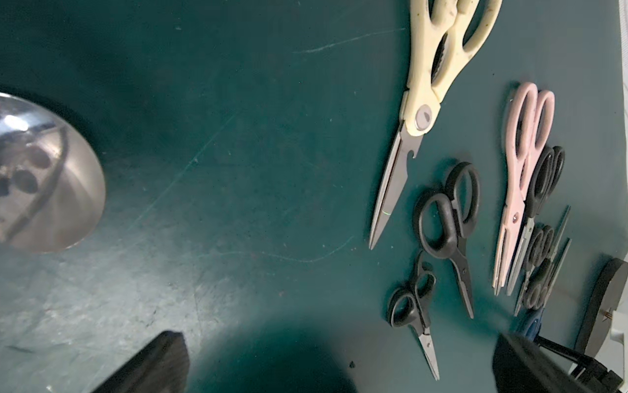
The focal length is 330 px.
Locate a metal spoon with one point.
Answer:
(22, 177)

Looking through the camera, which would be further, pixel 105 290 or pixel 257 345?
pixel 257 345

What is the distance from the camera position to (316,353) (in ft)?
0.743

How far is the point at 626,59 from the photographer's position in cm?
39.2

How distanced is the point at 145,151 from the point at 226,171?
1.29 inches

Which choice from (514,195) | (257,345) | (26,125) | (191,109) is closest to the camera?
(26,125)

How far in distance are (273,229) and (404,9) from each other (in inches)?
5.33

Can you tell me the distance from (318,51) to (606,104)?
0.440m

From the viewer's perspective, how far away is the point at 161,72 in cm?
12.8

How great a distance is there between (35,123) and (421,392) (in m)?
0.352

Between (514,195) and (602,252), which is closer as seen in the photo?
(514,195)

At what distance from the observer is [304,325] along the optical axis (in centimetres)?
21.2

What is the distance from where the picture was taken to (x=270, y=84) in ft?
0.495

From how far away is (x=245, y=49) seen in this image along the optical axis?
0.140m

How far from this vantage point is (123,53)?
120 mm

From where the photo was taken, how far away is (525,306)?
41.5 cm

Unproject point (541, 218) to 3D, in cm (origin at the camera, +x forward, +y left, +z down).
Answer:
(36.8, -26.7, 2.4)

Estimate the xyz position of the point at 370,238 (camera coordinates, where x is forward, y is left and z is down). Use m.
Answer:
(0.216, -0.038, 0.025)
